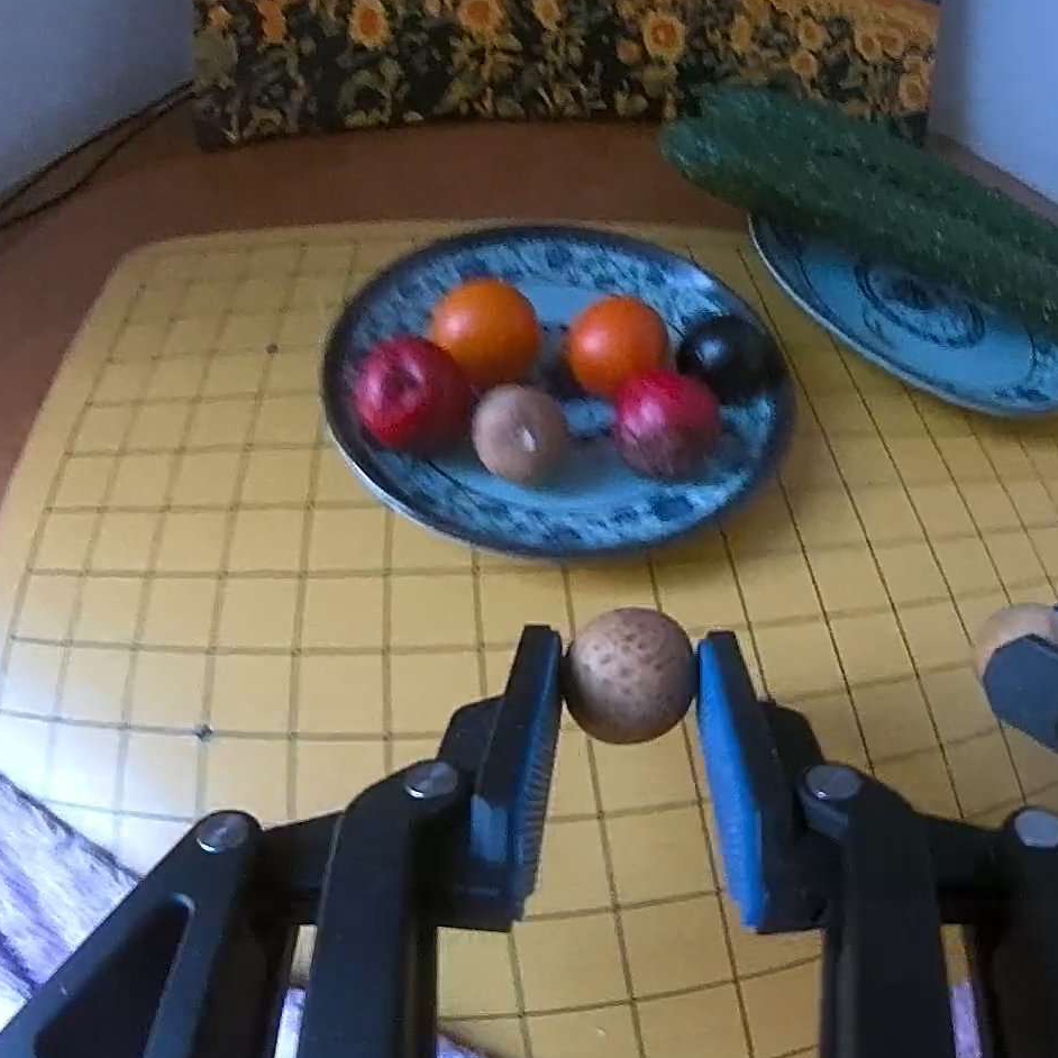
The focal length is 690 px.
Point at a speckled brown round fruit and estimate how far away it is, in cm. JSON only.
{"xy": [629, 676], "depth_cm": 10.6}
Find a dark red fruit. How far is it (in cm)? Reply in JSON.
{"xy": [665, 423], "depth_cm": 18.1}
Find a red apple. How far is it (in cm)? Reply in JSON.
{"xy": [410, 393], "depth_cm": 17.0}
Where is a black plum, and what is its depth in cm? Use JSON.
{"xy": [722, 359], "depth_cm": 20.8}
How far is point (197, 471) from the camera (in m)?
0.180
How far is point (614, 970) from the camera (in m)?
0.119
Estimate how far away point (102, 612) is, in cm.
14.6
